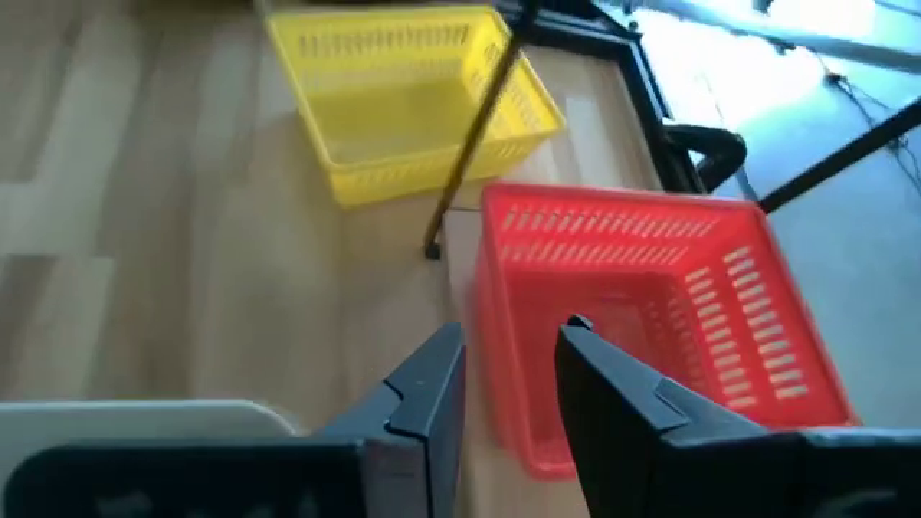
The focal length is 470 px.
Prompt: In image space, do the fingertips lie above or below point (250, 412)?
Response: above

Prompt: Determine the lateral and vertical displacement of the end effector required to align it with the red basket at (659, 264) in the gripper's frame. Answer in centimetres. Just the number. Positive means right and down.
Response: 10.4, 4.4

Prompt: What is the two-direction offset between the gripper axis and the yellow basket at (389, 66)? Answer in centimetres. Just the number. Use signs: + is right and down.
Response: -6.8, -6.9

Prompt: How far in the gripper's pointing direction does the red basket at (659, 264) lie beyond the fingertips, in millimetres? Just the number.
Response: 167

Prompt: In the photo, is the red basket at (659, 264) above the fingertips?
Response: yes

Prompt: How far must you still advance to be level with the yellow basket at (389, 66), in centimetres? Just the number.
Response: 27.0

